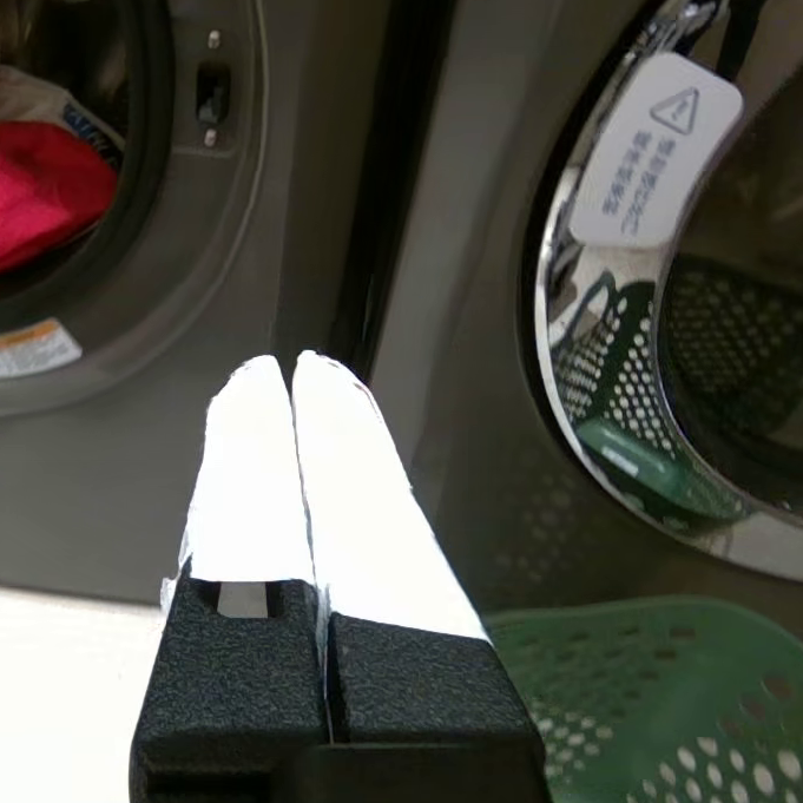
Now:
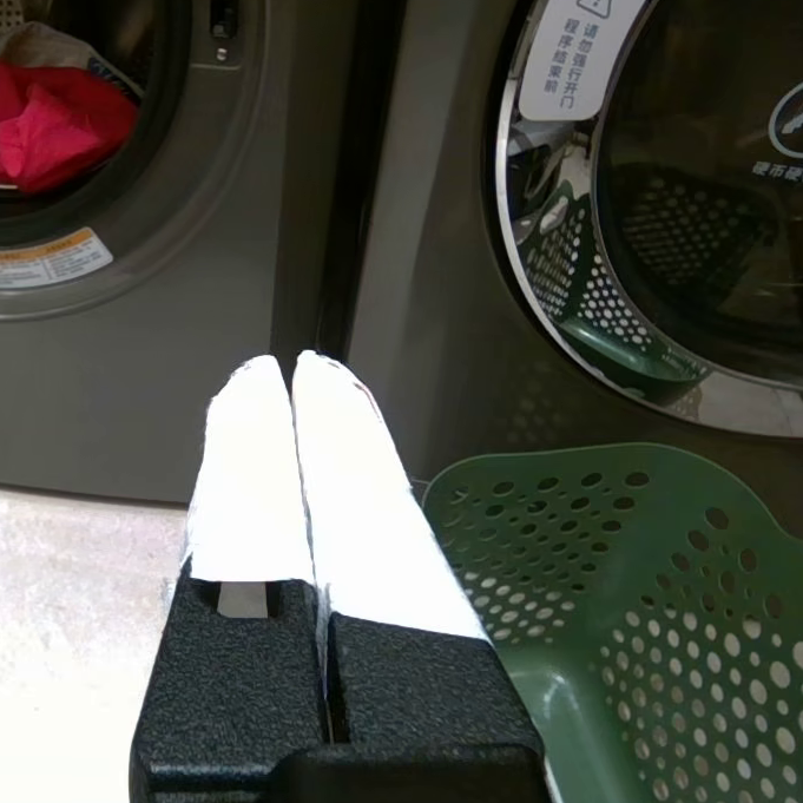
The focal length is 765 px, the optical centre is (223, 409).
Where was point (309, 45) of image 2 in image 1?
[315, 137]
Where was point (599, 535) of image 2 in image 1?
[632, 685]
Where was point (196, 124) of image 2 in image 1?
[179, 213]
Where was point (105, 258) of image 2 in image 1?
[74, 353]
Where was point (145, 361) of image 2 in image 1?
[119, 463]
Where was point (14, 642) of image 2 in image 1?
out of view
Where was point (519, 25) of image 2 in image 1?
[576, 133]
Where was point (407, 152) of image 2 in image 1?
[429, 263]
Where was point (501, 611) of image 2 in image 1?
hidden
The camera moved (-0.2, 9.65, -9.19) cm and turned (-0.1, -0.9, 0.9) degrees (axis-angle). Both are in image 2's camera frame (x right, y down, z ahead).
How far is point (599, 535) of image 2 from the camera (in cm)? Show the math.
In image 1: (632, 685)
Lens distortion: small
With the camera's turn undone = (632, 685) rotated by (0.1, 0.9, -0.9) degrees = (652, 679)
Parallax in y = 679 − 535 = 144 px
Pixels from centre = 679 − 409 = 270 px
Depth = (focal length × move down − pixels from centre × move ahead) ÷ parallax = (765 × 9.65 − 270 × (-9.19)) ÷ 144 = (7382.25 − (-2481.3)) ÷ 144 = 9863.55 ÷ 144 = 68.5 cm
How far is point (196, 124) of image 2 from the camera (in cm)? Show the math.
In image 1: (179, 213)
Lens distortion: small
With the camera's turn undone = (179, 213) rotated by (0.1, 0.9, -0.9) degrees = (188, 212)
Parallax in y = 212 − 124 = 88 px
Pixels from centre = 212 − 409 = -197 px
Depth = (focal length × move down − pixels from centre × move ahead) ÷ parallax = (765 × 9.65 − (-197) × (-9.19)) ÷ 88 = (7382.25 − 1810.43) ÷ 88 = 5571.82 ÷ 88 = 63.3 cm
